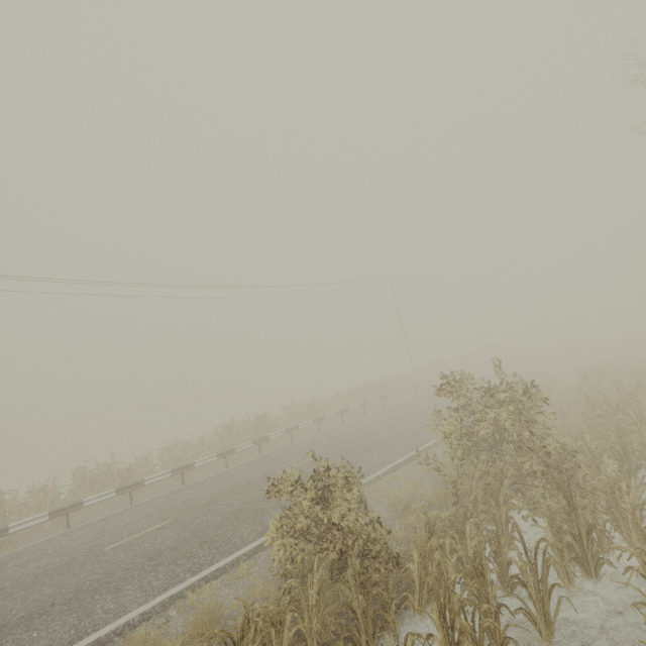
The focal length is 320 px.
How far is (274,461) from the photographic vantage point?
14648 millimetres

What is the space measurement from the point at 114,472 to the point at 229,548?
31.8 ft

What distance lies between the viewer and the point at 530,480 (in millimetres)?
7887

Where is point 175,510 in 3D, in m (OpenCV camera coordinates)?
(-5.09, 6.45, 11.12)

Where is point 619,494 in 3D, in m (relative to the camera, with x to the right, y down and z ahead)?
(5.88, 3.40, 6.41)

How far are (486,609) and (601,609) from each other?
2.79 m

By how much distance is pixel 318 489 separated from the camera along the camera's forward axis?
7082mm

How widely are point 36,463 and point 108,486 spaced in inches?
945

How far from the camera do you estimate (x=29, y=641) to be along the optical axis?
6199 millimetres

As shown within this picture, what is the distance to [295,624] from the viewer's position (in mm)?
5730

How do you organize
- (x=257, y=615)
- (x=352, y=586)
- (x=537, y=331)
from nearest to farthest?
1. (x=257, y=615)
2. (x=352, y=586)
3. (x=537, y=331)

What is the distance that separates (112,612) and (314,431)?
14.3 meters

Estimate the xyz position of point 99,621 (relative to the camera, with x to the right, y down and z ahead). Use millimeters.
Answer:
(-4467, 5959, 6453)

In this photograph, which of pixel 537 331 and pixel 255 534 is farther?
pixel 537 331

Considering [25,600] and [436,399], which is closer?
[25,600]

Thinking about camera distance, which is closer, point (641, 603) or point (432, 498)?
point (641, 603)

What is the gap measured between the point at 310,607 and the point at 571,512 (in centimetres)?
500

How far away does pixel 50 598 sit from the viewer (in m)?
7.38

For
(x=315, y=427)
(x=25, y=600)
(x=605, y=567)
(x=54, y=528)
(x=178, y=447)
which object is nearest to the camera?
(x=605, y=567)

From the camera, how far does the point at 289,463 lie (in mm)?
13883
